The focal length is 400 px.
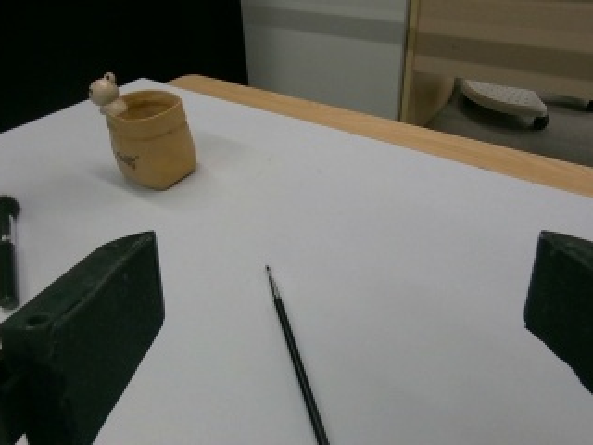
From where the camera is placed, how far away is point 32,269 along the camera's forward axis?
332mm

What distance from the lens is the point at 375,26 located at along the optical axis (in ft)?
4.577

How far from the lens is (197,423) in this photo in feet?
0.739

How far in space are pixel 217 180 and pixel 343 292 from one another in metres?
0.196

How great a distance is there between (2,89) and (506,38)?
142.4 cm

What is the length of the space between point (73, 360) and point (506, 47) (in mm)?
1495

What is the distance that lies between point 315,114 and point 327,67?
3.524 feet

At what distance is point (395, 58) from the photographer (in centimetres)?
143.1

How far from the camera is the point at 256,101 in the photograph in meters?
0.622

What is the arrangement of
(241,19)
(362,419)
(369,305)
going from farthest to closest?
(241,19), (369,305), (362,419)

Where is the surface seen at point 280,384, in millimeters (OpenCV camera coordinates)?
(-9, 96, 240)

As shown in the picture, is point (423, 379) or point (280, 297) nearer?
point (423, 379)

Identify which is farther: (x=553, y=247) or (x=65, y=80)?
(x=65, y=80)

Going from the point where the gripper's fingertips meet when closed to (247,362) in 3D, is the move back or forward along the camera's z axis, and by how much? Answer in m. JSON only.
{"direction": "forward", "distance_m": 0.141}

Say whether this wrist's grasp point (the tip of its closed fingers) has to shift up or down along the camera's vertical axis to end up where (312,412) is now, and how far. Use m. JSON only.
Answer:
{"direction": "down", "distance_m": 0.099}

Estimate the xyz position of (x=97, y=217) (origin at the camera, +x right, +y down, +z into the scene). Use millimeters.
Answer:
(-187, -4, 384)

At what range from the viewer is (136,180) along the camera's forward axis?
40.8 centimetres

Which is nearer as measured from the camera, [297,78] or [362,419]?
[362,419]

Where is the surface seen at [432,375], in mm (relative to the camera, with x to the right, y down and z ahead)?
(81, 91, 237)

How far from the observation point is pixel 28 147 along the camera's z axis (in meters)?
0.509

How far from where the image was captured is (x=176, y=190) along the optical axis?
0.410m

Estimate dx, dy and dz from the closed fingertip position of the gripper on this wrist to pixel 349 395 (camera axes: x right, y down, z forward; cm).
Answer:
(1.9, 9.3, 11.9)

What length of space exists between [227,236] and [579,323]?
0.296m

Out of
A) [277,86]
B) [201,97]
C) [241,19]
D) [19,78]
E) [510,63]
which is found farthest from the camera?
[277,86]

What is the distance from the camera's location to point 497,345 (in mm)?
248

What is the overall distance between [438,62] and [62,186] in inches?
52.56

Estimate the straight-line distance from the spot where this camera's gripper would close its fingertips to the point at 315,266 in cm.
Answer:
20.4
